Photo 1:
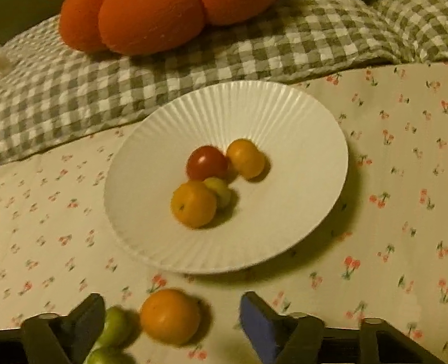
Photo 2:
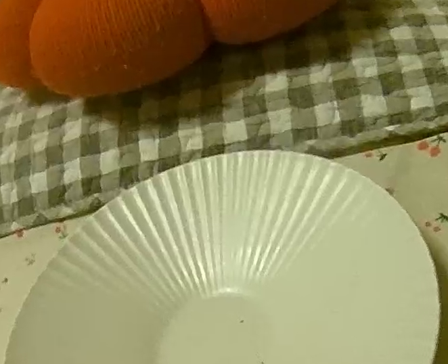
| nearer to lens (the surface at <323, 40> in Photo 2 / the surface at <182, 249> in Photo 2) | the surface at <182, 249> in Photo 2 |
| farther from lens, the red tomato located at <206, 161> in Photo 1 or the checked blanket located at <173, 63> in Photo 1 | the checked blanket |
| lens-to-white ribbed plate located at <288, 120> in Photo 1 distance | 312 mm |
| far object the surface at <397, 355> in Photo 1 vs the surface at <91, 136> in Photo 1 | the surface at <91, 136> in Photo 1 |
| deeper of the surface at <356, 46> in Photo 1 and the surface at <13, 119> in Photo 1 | the surface at <13, 119> in Photo 1 |
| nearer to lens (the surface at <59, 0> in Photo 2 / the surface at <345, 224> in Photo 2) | the surface at <345, 224> in Photo 2 |
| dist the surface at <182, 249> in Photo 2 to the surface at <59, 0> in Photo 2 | 196 mm |
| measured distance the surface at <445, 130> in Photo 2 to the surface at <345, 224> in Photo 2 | 106 mm |
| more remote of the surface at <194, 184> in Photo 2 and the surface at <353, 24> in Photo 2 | the surface at <353, 24> in Photo 2 |
